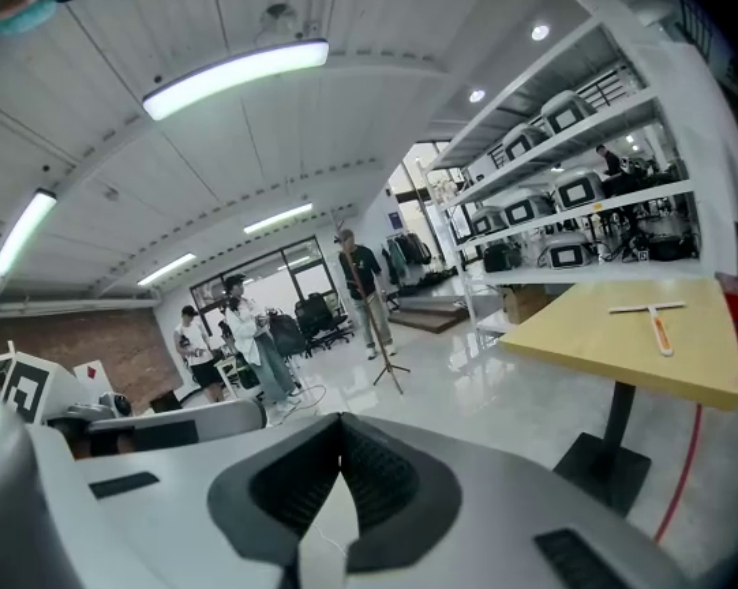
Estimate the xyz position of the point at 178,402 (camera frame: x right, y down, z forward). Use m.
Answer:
(-3.895, 2.195, 2.841)

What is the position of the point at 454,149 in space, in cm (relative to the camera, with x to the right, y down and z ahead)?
(80.4, -132.1, 166.3)

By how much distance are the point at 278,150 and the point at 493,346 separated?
3.247 meters

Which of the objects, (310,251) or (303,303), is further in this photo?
(310,251)

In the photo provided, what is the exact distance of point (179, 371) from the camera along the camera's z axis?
11.793 feet

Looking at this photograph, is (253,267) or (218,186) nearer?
(218,186)

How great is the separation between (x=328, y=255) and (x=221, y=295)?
282.5 cm

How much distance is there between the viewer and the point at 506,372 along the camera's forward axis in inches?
57.62

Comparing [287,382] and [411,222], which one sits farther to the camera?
[411,222]

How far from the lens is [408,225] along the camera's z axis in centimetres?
577.7

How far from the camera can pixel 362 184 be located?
3.871 metres

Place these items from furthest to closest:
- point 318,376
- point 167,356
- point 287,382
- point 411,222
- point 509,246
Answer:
point 411,222 → point 167,356 → point 318,376 → point 287,382 → point 509,246

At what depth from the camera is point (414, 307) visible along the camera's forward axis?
401.6 cm

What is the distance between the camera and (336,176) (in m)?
3.140

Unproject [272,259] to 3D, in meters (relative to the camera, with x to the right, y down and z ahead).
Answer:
(-2.337, -0.884, 4.680)

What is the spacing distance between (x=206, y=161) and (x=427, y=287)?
16.454 ft

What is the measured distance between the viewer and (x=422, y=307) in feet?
12.361

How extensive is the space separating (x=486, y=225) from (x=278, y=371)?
9.024ft

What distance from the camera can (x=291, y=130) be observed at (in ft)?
6.200

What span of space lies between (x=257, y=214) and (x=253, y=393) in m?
2.991

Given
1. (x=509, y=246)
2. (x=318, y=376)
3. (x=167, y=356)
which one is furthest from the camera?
(x=167, y=356)

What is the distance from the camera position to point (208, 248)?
3459 millimetres

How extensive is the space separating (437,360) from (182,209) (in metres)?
3.742
